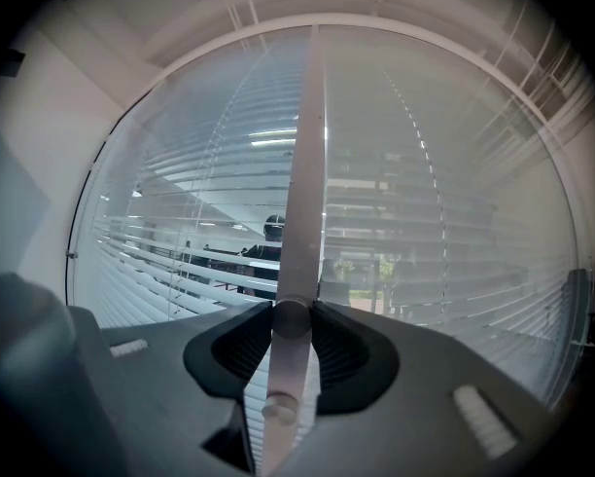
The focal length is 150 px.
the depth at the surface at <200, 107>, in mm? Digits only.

229

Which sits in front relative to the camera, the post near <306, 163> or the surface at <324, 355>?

surface at <324, 355>

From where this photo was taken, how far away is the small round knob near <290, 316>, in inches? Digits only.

3.8

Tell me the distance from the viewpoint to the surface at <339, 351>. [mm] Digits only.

67

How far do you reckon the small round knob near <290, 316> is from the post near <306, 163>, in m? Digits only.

0.121

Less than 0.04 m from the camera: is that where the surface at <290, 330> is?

No

